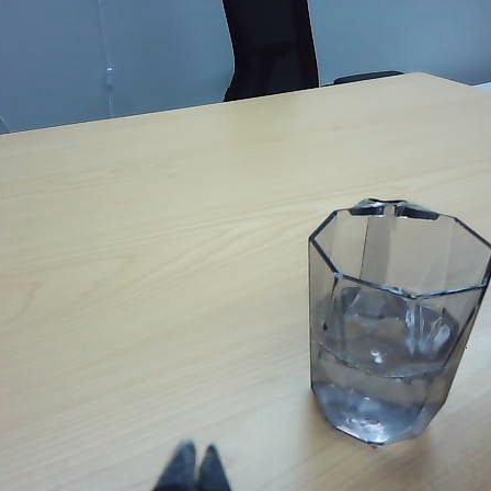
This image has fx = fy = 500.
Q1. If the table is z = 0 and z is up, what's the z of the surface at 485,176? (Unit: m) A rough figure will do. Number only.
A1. 0.00

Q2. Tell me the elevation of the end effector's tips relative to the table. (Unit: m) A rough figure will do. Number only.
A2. 0.14

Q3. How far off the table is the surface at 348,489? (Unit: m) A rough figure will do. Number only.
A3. 0.00

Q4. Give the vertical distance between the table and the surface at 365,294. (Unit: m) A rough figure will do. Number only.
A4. 0.09

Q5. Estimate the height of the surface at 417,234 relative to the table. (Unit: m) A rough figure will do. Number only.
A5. 0.09

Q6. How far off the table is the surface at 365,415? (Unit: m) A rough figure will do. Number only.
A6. 0.02

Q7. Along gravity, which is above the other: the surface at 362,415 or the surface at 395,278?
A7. surface at 395,278

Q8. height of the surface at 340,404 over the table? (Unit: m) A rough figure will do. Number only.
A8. 0.02

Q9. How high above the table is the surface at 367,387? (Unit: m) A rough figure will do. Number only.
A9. 0.04

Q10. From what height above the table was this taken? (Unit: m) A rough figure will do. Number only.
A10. 0.22

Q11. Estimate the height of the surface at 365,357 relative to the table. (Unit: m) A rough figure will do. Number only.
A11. 0.06

